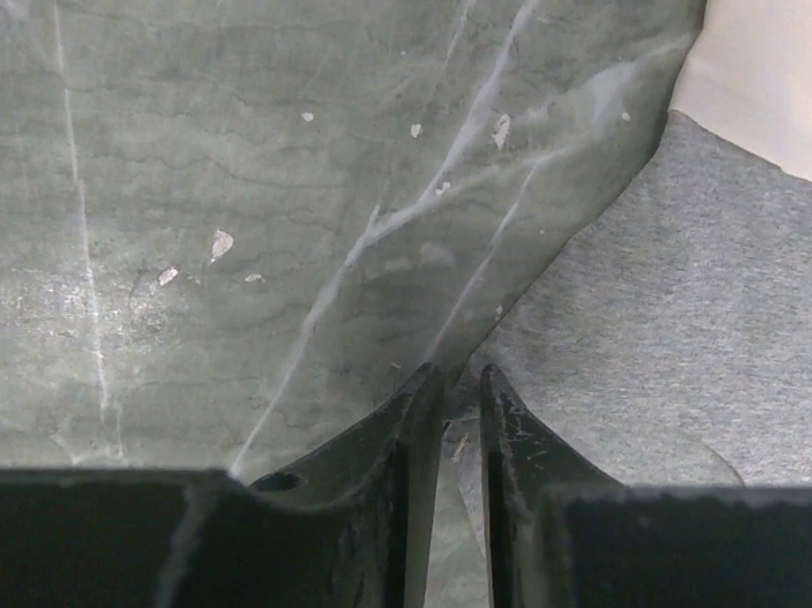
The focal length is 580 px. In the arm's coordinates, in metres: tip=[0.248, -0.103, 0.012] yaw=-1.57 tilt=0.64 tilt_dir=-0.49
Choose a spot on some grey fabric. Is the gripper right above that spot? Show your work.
Grey fabric: at (747, 340)
Spot straight below the gripper: (454, 364)
Gap right in the image ≈ 0.096 m
Gap up in the image ≈ -0.004 m
Image right, in the arm's axes = (cos(yaw), sin(yaw)) = (cos(-1.57), sin(-1.57)) = (0.001, -1.000)
Image up, in the arm's axes = (-sin(yaw), cos(yaw)) = (1.000, 0.001)
Move = gap right × image right + gap up × image up = 0.096 × (0.001, -1.000) + (-0.004) × (1.000, 0.001) = (-0.004, -0.096) m
Target = tip + move = (0.248, -0.103) + (-0.004, -0.096) = (0.244, -0.199) m
Length of the move = √((-0.004)² + (-0.096)²) = 0.096 m
Lined up (within 0.02 m)? 0.096 ≥ 0.02, so no
